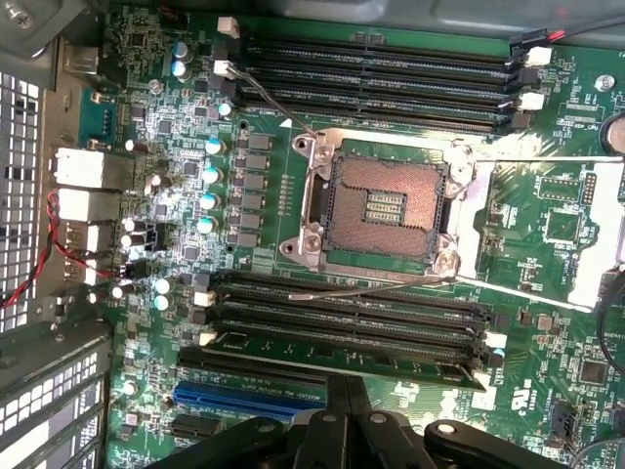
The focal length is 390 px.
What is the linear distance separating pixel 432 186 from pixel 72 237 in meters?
0.191

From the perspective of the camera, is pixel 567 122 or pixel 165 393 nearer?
pixel 567 122

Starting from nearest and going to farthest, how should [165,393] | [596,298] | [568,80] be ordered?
[596,298]
[568,80]
[165,393]

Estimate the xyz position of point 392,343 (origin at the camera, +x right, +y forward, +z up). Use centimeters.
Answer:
(4.4, 20.8, -5.7)

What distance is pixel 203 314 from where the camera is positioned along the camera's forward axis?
0.197 meters

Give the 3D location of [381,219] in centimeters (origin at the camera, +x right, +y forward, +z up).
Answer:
(3.7, 20.4, 1.0)

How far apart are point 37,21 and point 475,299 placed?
233mm

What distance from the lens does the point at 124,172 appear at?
20.6 centimetres

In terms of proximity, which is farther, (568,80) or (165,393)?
(165,393)

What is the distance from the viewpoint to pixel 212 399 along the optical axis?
0.210m

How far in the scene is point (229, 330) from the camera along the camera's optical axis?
20.9 cm

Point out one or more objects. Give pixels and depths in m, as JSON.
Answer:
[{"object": "ram", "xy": [337, 354], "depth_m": 0.200}, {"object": "CPU socket", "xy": [384, 205], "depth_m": 0.203}]

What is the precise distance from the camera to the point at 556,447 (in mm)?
207

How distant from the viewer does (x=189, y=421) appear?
0.218 meters

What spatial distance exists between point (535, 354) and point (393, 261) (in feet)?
0.300

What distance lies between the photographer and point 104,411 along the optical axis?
22.3 centimetres

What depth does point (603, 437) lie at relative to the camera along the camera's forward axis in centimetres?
20.5

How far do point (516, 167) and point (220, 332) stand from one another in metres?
0.178
